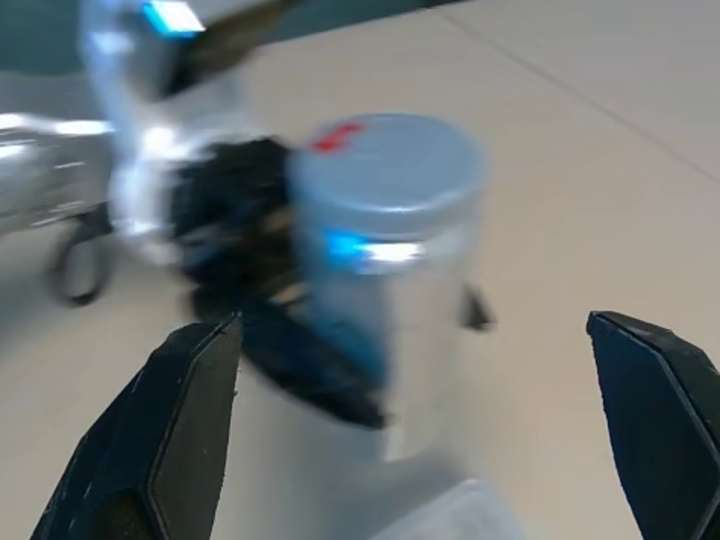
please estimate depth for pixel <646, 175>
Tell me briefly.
Roughly 53.8 cm.
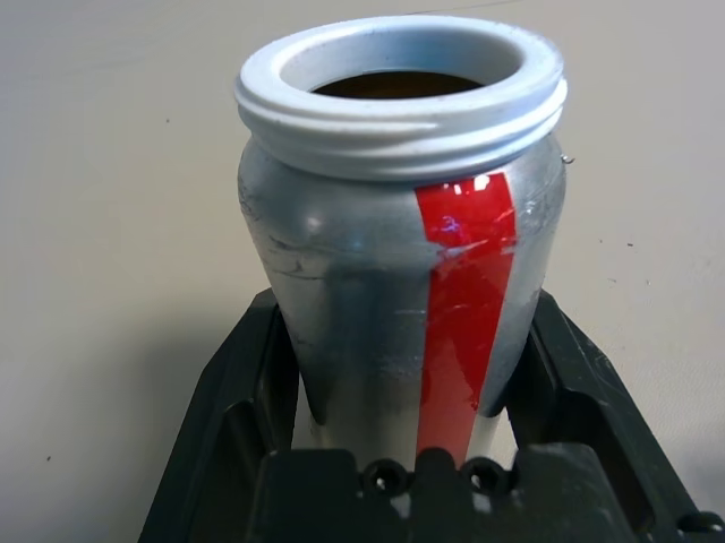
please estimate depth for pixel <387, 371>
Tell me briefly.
Roughly 7.6 cm.
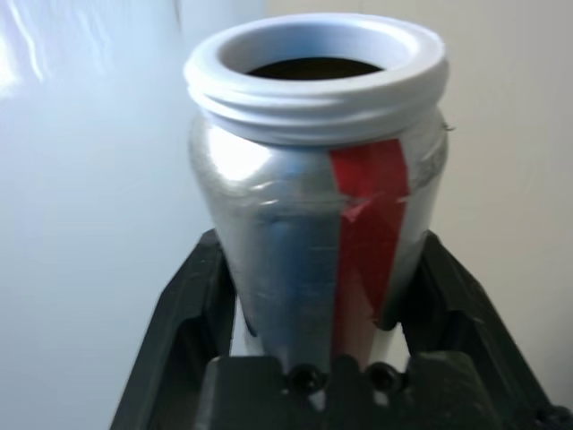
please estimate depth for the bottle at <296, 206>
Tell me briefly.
Roughly 6.3 cm.
